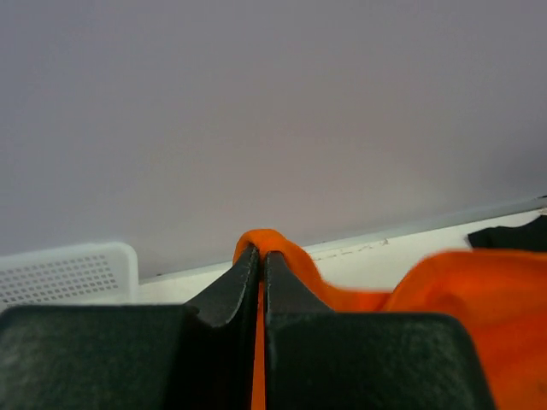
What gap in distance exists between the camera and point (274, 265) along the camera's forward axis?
11.6 centimetres

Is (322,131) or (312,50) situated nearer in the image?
(312,50)

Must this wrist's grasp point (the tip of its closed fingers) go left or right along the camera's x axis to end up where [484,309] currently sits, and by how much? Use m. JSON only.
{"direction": "right", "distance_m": 0.187}

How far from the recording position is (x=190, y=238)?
1.765 ft

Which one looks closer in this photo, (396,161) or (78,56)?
(78,56)

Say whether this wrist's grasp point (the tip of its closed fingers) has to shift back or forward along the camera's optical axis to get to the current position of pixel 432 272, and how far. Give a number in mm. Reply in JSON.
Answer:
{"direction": "forward", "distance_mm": 133}

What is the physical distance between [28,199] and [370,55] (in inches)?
17.20

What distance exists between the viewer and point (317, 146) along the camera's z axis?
0.457 m

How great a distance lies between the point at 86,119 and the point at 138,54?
0.092 metres

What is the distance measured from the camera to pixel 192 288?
57.7cm

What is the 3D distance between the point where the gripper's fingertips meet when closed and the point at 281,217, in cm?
41.1

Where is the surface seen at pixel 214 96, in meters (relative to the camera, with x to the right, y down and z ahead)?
(-0.070, -0.120, 0.359)

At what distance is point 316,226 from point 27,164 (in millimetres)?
432

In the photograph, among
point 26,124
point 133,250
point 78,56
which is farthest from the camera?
point 133,250

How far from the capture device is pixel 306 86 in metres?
0.380

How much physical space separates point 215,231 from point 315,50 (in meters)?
0.314

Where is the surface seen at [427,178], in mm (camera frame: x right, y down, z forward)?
(264, -51, 589)

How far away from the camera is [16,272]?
0.478 metres

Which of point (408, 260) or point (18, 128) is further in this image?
point (408, 260)

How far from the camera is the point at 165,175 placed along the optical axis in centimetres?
42.5

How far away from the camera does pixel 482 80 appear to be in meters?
0.444

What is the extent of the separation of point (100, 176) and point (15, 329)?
16.41 inches

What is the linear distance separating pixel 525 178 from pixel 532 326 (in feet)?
1.732

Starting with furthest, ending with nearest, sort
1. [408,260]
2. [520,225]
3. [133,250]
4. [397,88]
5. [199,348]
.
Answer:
[520,225] → [408,260] → [133,250] → [397,88] → [199,348]

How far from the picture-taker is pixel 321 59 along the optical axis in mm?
358

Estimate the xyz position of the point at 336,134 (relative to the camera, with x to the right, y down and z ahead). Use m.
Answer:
(0.077, -0.099, 0.448)

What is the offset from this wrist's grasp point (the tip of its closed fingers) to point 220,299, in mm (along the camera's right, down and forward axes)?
(-7, -1, -64)
